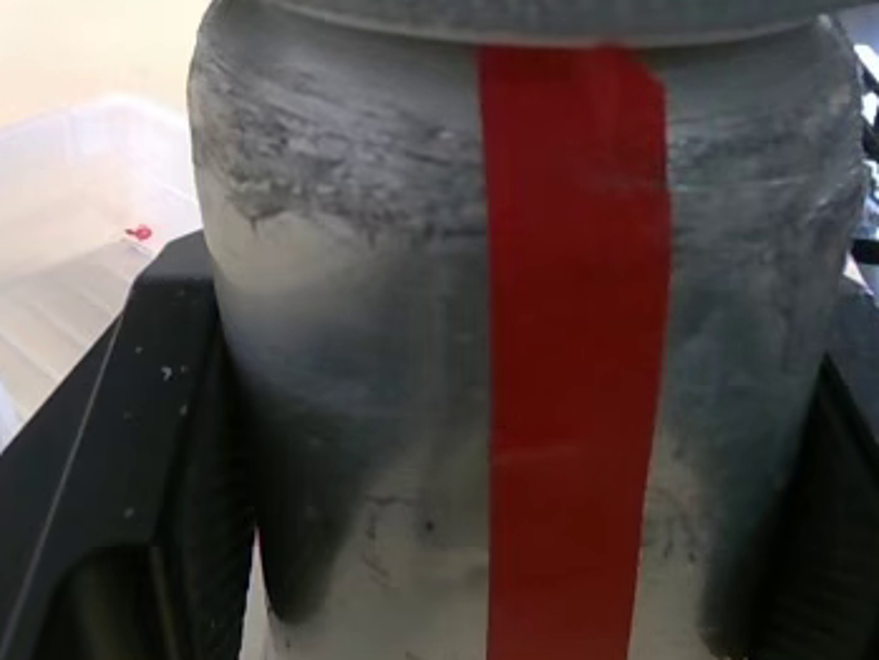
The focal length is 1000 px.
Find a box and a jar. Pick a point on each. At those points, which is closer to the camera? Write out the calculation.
Box: pixel (6, 270), depth: about 29.9 cm
Jar: pixel (520, 336), depth: about 5.8 cm
Compare the depths: 5.8 < 29.9
Answer: jar
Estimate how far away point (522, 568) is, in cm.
6.5
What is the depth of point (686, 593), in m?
0.068
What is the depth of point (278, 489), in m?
0.073
